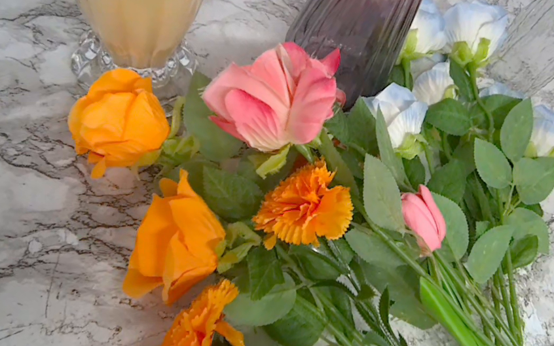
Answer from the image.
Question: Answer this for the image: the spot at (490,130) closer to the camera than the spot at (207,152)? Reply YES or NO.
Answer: NO

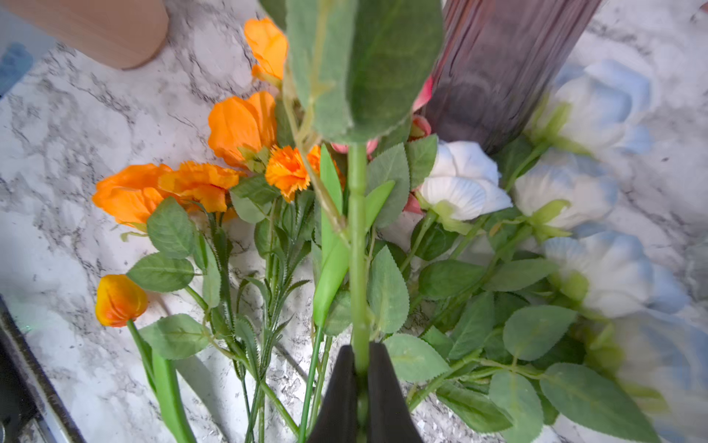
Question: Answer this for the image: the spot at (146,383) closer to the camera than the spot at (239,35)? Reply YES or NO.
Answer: YES

